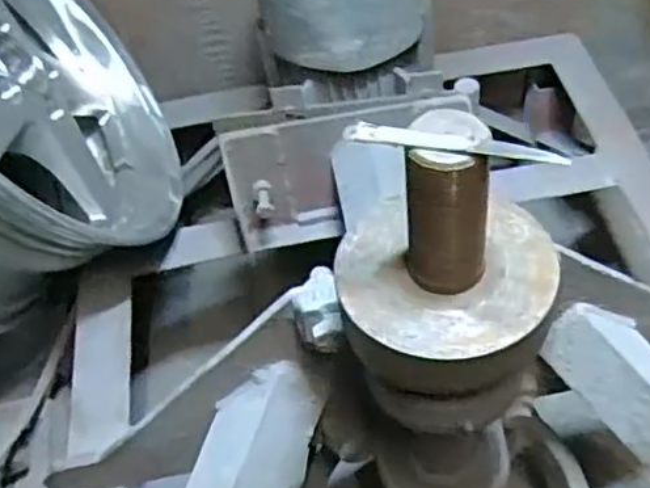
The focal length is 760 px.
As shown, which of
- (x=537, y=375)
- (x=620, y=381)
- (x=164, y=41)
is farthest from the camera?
(x=164, y=41)

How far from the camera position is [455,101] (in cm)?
84.0

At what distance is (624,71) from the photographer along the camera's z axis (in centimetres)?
110.8

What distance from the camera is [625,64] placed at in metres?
1.103

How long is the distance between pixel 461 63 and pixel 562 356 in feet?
1.879

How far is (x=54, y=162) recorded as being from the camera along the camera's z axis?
825 millimetres

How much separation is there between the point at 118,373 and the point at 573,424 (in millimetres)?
586

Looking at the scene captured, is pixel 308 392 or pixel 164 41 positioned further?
pixel 164 41

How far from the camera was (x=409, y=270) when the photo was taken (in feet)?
1.571

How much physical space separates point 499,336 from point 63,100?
1.997 feet

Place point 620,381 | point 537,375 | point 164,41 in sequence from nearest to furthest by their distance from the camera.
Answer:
point 620,381 < point 537,375 < point 164,41

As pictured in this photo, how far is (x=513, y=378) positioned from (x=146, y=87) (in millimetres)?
698

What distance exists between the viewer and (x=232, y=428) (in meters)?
0.646

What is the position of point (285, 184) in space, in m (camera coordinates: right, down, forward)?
(-0.043, -0.067, 0.892)

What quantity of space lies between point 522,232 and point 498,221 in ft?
0.064

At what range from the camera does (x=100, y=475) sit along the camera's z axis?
0.695 meters

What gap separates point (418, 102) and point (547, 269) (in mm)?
424

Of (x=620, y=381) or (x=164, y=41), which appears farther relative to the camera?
(x=164, y=41)

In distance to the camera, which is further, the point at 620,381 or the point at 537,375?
the point at 537,375

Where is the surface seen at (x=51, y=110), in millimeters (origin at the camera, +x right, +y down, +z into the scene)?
(-283, -137, 848)

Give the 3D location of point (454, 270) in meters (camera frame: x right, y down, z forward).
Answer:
(0.079, 0.017, 0.459)

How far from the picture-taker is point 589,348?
631mm

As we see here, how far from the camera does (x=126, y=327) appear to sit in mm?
867
